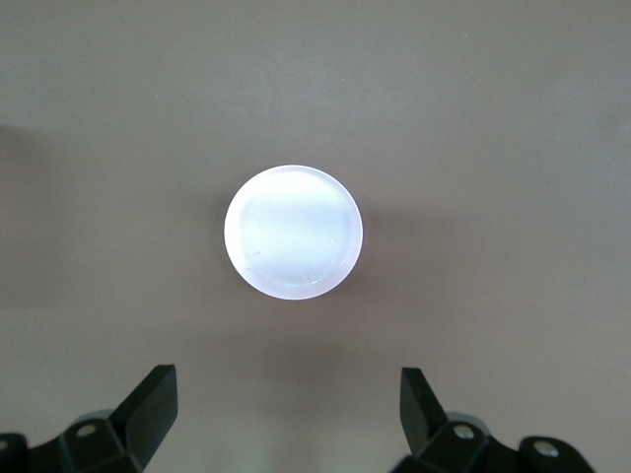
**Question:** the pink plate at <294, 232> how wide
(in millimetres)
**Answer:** about 184 millimetres

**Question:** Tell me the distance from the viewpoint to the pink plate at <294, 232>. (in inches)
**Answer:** about 20.6 inches

